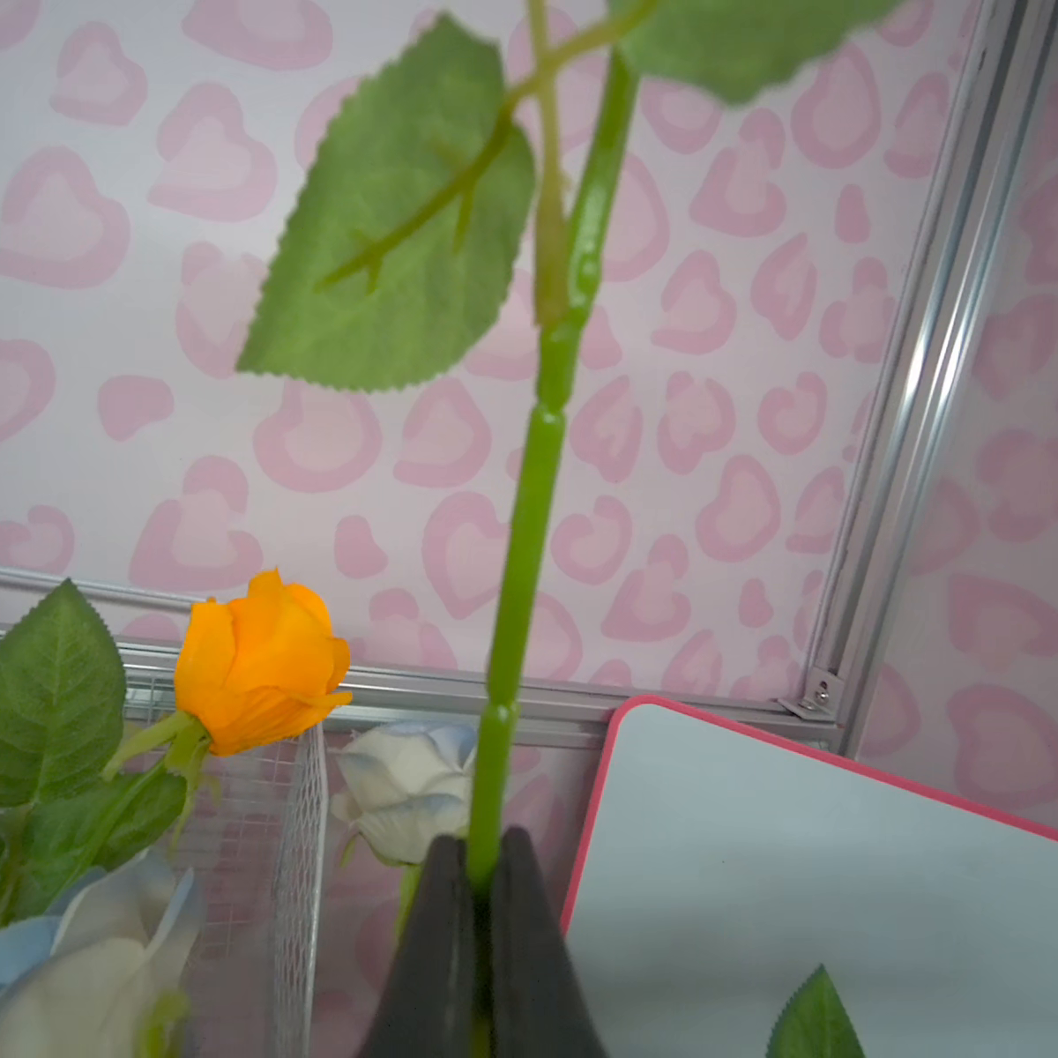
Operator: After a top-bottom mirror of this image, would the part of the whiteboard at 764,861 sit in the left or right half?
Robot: Right.
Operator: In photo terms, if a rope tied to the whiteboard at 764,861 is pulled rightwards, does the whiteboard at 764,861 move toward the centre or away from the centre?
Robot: Away from the centre.
